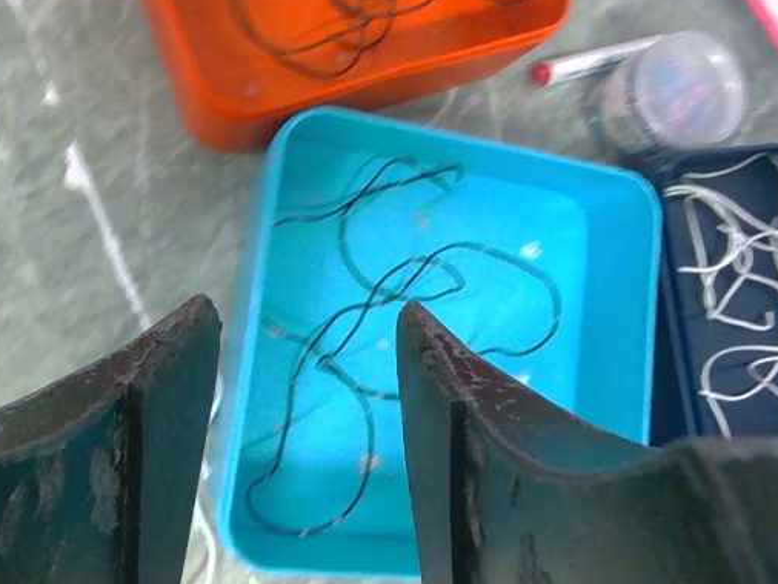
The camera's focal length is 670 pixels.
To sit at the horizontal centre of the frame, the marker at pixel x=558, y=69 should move left.
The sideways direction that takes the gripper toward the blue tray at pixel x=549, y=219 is right.
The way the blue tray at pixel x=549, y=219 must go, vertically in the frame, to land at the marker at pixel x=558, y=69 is up.
